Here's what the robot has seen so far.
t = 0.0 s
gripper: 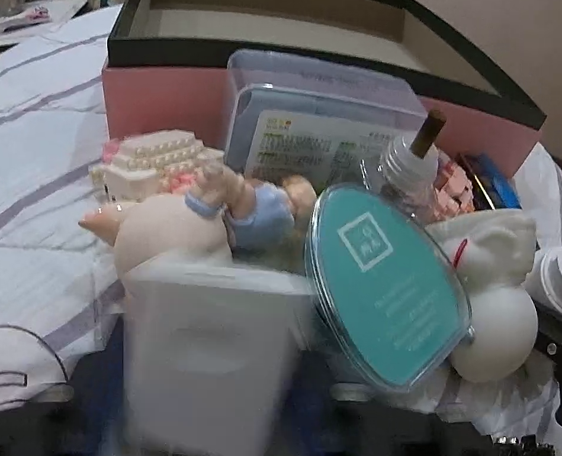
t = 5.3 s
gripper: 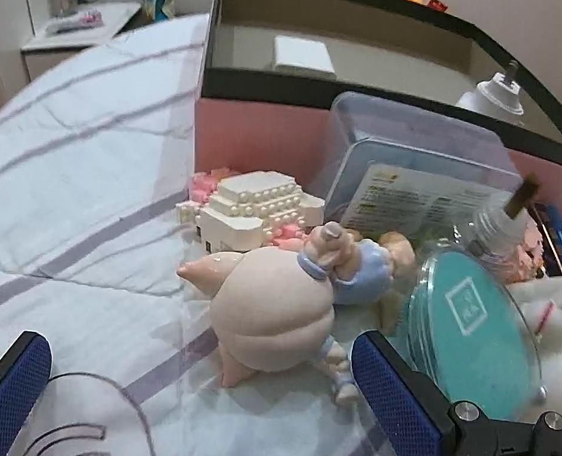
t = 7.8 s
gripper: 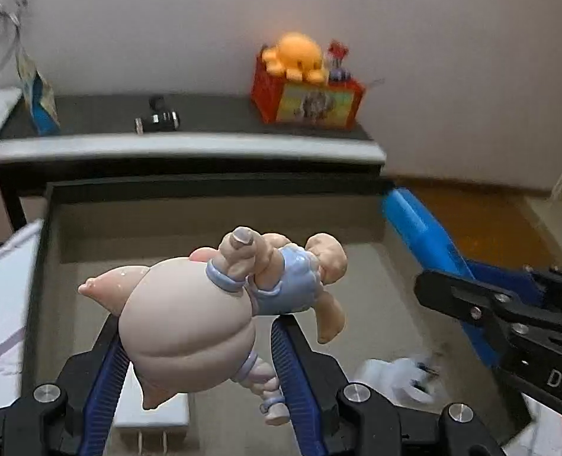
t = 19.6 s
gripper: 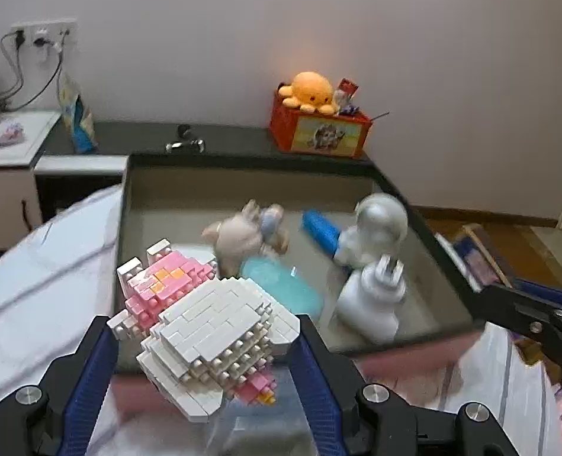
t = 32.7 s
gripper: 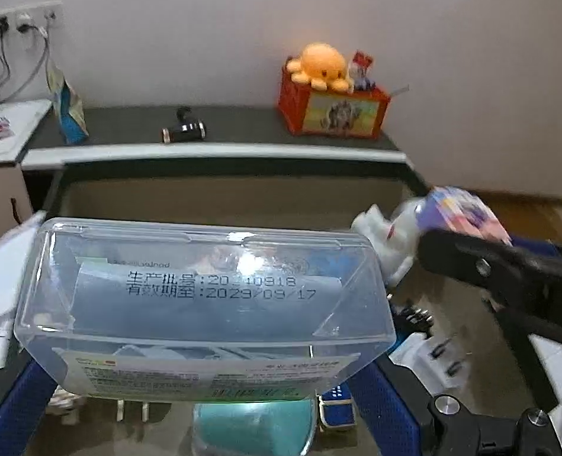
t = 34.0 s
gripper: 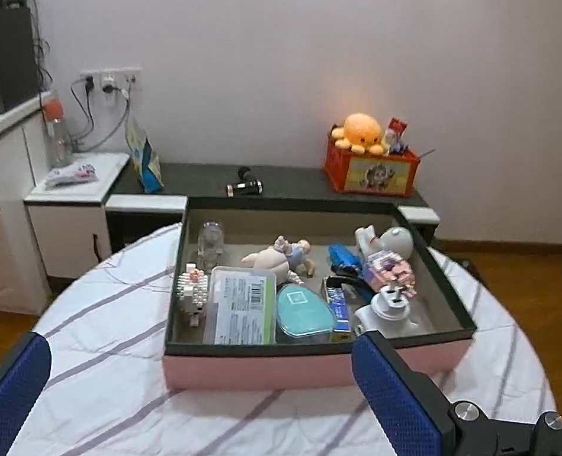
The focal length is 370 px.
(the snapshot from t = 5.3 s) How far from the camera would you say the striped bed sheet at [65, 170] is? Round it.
6 in.
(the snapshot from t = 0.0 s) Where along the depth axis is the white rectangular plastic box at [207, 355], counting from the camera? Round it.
3 in.
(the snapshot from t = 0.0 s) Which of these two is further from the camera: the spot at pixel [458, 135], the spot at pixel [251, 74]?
The spot at pixel [458, 135].
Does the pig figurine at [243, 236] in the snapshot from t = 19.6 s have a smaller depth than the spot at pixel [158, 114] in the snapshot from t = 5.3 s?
No.
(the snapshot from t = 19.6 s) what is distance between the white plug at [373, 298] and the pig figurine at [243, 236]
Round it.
4 in.
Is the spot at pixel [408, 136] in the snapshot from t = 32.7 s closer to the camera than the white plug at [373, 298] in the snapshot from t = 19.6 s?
No.
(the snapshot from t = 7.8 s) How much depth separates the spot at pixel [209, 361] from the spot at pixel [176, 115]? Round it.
34 in.
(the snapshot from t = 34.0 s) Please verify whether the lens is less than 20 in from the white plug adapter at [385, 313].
Yes.
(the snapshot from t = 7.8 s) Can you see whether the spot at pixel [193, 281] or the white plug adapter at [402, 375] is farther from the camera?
The white plug adapter at [402, 375].
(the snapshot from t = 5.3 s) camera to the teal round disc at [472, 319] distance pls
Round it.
4 in.
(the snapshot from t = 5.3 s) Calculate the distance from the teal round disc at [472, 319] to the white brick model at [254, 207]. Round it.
3 in.
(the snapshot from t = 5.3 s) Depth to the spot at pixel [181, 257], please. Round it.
5 in.
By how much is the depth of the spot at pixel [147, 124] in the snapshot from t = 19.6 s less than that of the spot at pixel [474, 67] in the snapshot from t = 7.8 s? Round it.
9 in.
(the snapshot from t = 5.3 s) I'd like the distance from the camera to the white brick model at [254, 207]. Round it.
5 in.
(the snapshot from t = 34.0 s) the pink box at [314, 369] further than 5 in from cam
Yes.
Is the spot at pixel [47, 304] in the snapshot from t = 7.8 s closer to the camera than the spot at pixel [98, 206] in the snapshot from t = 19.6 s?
Yes.
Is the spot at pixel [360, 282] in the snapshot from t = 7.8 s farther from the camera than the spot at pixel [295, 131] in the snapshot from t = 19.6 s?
No.
